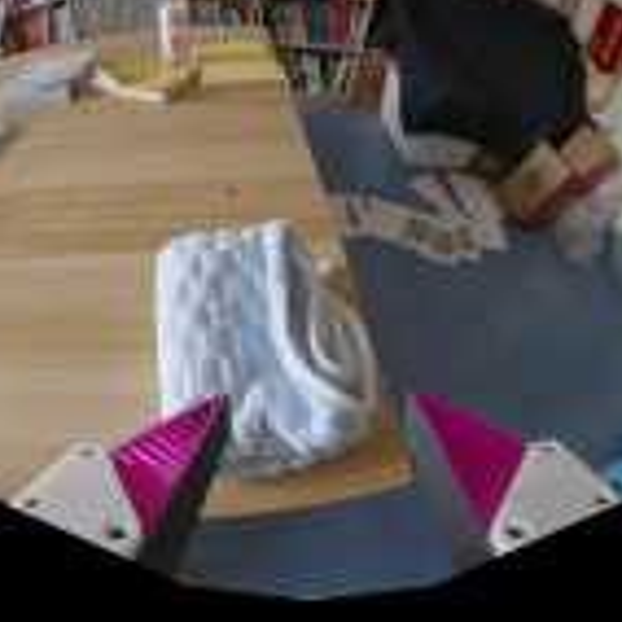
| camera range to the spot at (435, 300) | 129.4 centimeters |
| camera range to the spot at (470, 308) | 129.5 centimeters |
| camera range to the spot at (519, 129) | 152.6 centimeters |
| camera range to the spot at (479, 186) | 172.5 centimeters |
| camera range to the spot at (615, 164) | 139.3 centimeters |
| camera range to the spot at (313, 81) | 187.1 centimeters |
